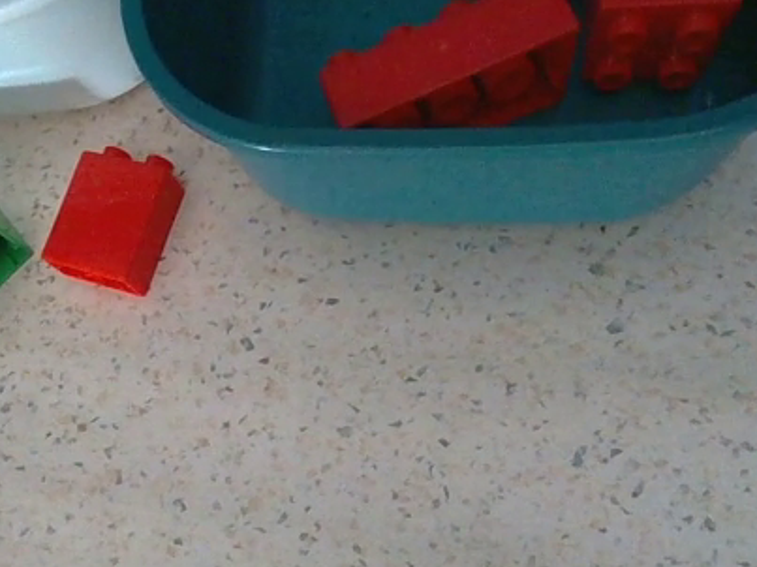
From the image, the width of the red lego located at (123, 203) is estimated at 3.5 centimetres.
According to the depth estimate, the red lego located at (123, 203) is 22.5 centimetres from the camera.
